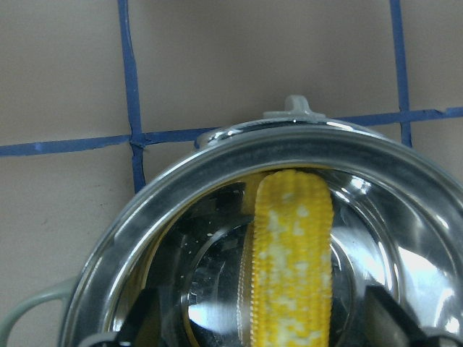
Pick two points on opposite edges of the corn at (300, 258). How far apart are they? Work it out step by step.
Actual size ≈ 4.8 cm
Endpoints: (252, 257), (330, 259)
Apparent size = sqrt((330 - 252)^2 + (259 - 257)^2) = 78 px
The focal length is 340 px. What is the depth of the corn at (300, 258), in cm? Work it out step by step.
Depth = focal length * actual size / apparent size = 340 * 4.8 / 78 = 20.9 cm
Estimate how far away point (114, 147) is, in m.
0.282
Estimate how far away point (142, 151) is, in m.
0.284
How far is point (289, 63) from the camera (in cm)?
29.6
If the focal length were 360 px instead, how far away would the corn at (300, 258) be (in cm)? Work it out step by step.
Depth = focal length * actual size / apparent size = 360 * 4.8 / 78 = 22.2 cm
